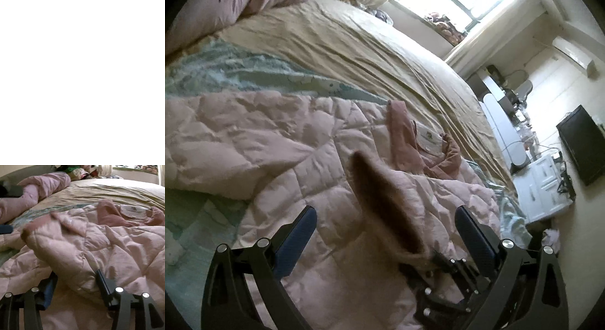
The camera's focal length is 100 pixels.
Relative to the camera, the sleeve at (x=53, y=245) sits at a depth of 0.10 m.
From where the picture was taken, the point at (x=80, y=208) is about 0.32 m away.
The estimated depth of the collar at (x=131, y=212) from the camera is 0.26 m.
